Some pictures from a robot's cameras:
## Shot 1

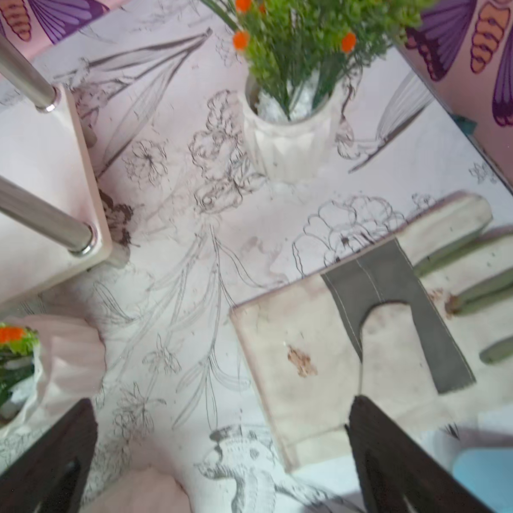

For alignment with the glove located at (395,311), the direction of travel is right.
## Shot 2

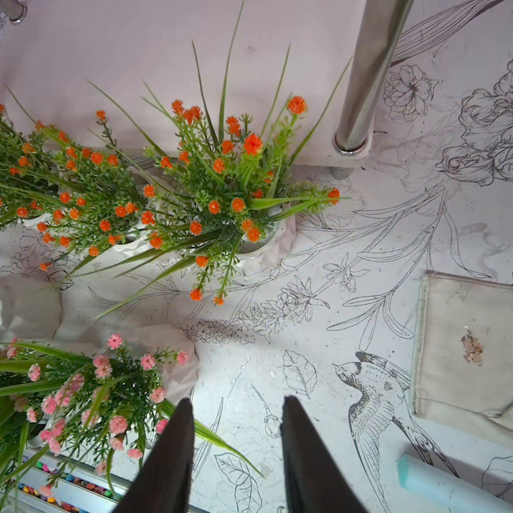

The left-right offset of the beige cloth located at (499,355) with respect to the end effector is 240 mm to the right.
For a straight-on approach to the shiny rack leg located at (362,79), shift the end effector 82 mm to the right and 97 mm up.
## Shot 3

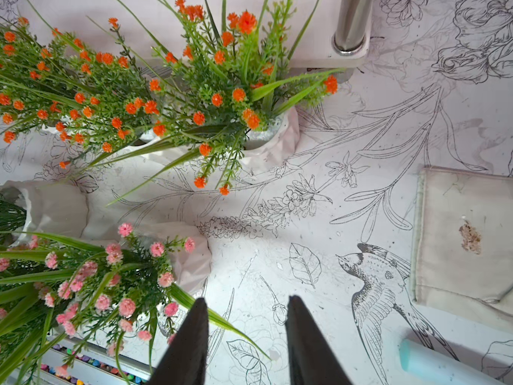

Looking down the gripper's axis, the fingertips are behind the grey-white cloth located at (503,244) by 126 mm.
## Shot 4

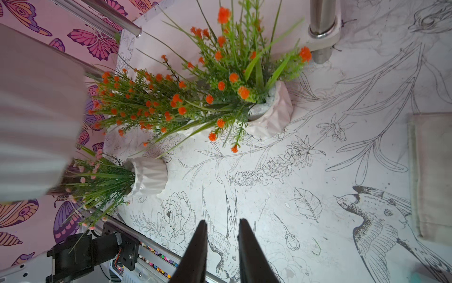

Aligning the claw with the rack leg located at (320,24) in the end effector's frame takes 115 mm to the right and 116 mm up.
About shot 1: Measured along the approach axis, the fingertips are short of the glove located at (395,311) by 132 mm.
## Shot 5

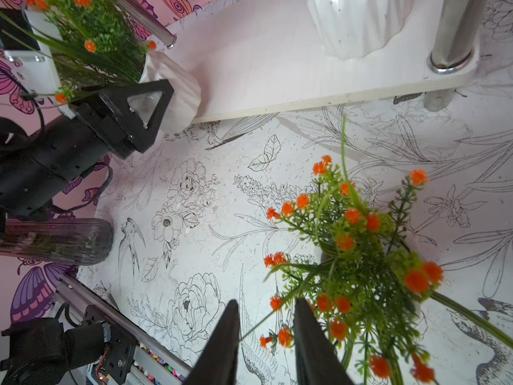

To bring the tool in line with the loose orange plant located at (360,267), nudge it right.
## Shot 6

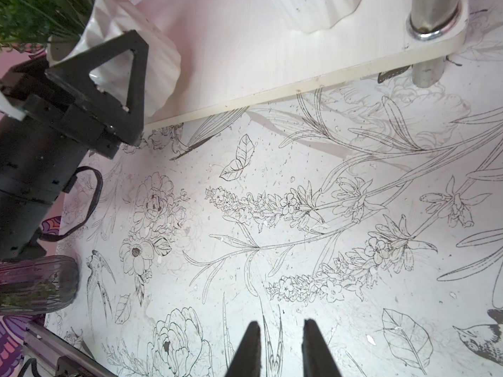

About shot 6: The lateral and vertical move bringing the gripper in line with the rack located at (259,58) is 22 mm to the left and 99 mm up.
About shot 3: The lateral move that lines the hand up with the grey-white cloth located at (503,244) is 243 mm to the right.
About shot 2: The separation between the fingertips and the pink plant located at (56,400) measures 163 mm.
